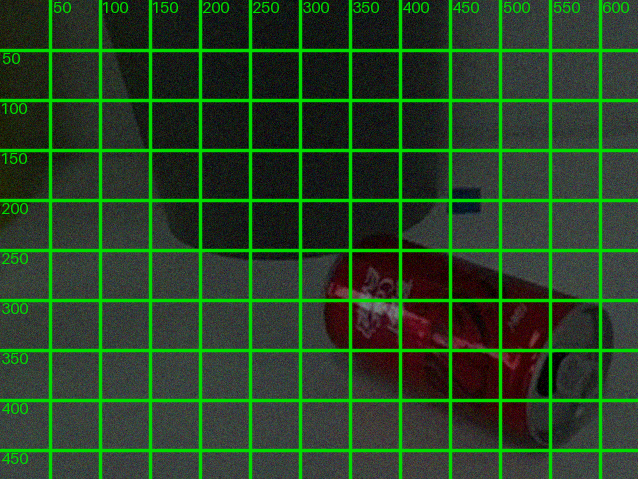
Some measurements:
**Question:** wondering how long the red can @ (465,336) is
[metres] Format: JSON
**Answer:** {"estimate_m": 0.115}

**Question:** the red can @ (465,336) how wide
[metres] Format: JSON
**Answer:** {"estimate_m": 0.051}

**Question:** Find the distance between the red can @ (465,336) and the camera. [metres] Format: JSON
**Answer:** {"estimate_m": 0.313}

